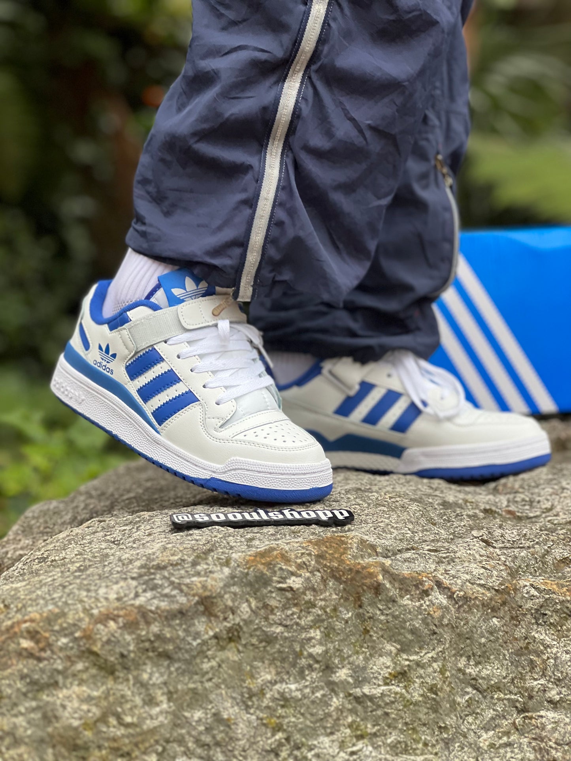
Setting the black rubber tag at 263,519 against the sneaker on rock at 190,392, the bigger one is the sneaker on rock.
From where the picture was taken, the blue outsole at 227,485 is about 98.1 centimeters away.
